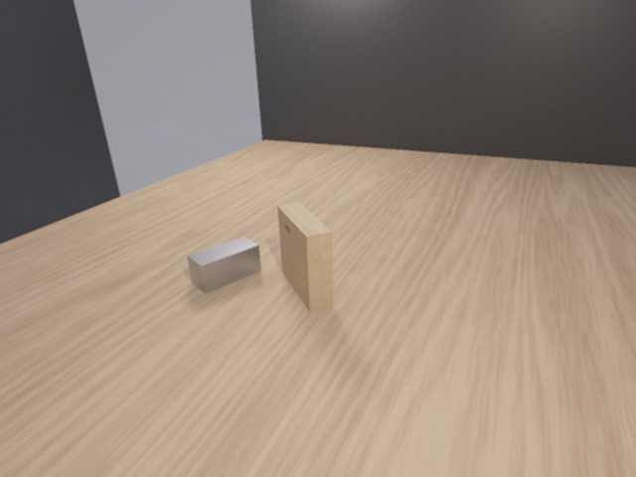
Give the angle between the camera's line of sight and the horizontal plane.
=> Around 25°.
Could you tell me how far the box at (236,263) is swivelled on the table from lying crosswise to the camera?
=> Around 41°.
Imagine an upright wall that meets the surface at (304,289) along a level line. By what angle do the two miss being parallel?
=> Around 0°.
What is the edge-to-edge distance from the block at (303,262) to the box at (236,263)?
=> Around 2.9 cm.
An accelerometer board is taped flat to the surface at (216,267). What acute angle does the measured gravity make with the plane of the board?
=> Around 1°.
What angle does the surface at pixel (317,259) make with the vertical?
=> Around 0°.
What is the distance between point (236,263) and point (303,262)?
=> Around 11.4 cm.
